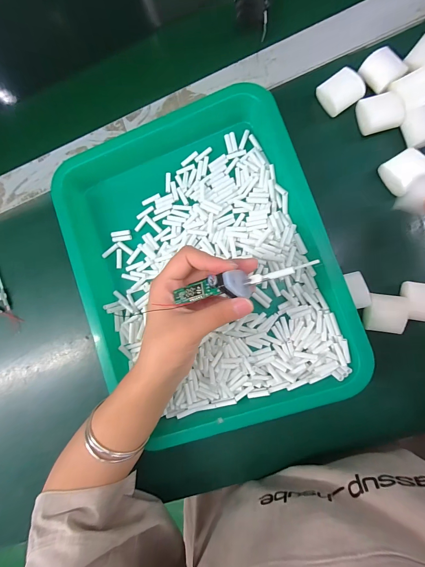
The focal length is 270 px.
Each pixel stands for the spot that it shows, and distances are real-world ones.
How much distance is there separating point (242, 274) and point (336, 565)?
7.78 inches

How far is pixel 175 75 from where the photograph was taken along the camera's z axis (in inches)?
24.08

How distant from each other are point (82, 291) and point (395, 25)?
436 millimetres

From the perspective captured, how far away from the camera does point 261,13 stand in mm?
312

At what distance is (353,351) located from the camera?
251 millimetres

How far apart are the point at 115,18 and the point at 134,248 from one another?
1051 millimetres

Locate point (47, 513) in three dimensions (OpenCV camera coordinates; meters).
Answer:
(-0.143, 0.200, 0.232)

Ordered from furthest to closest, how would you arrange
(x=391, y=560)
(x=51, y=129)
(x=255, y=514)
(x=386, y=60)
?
1. (x=51, y=129)
2. (x=386, y=60)
3. (x=255, y=514)
4. (x=391, y=560)

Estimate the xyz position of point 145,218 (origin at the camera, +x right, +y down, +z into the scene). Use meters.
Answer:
(-0.078, -0.076, 0.311)

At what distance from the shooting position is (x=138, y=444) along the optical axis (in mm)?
240

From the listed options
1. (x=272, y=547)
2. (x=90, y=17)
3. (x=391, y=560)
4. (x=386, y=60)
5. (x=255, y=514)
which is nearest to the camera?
(x=391, y=560)

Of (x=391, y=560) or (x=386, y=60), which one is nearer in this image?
(x=391, y=560)

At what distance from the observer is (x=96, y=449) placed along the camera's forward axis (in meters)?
0.230

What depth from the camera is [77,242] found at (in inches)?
11.79

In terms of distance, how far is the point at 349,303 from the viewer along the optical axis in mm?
252

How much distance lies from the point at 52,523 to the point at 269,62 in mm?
505

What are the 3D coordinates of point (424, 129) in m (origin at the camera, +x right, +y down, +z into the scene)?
(0.208, -0.152, 0.263)

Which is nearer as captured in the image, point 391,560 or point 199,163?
point 391,560

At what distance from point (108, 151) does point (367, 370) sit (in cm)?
35.1

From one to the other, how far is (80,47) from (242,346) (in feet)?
3.803

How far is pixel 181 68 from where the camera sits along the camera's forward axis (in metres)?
0.601

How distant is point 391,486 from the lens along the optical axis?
20.0 centimetres
